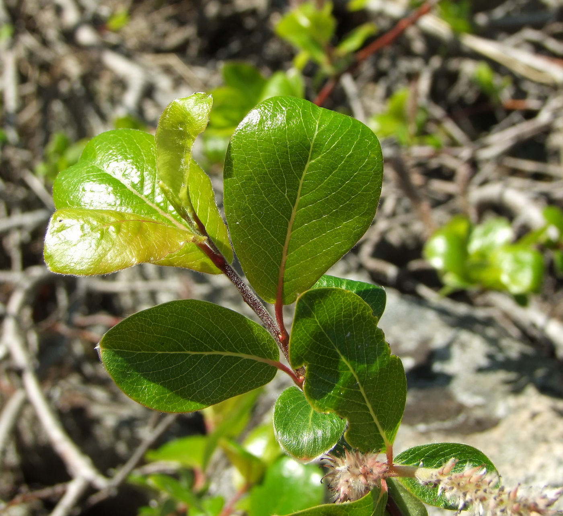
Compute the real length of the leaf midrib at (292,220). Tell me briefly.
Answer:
About 3.8 centimeters, I think.
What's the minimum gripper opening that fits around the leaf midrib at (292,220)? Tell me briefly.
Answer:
0.1 centimeters or so.
